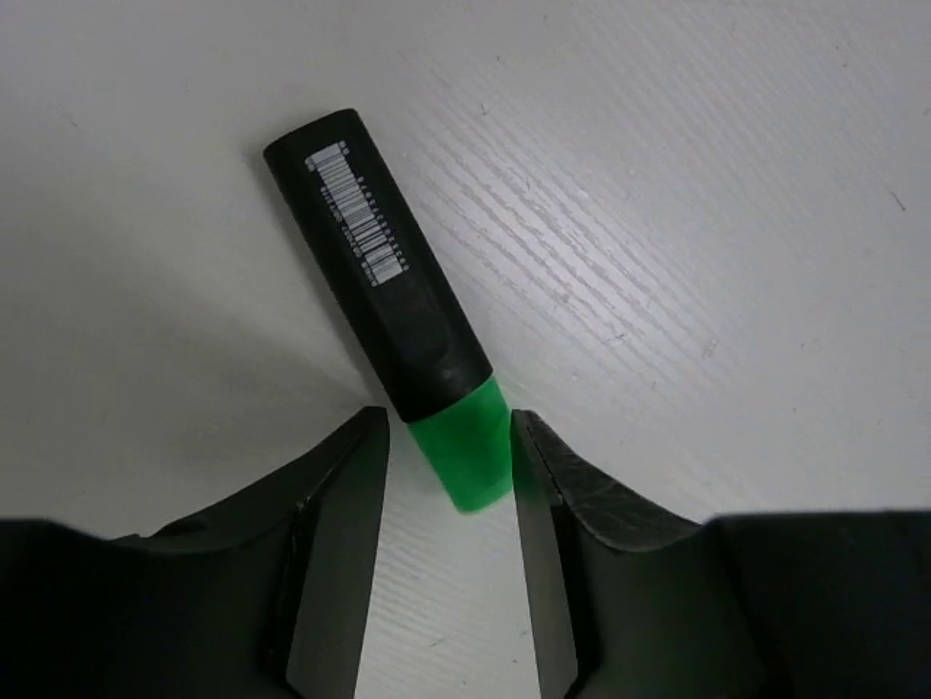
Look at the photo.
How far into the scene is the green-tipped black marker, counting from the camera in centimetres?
13
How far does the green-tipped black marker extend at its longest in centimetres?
10
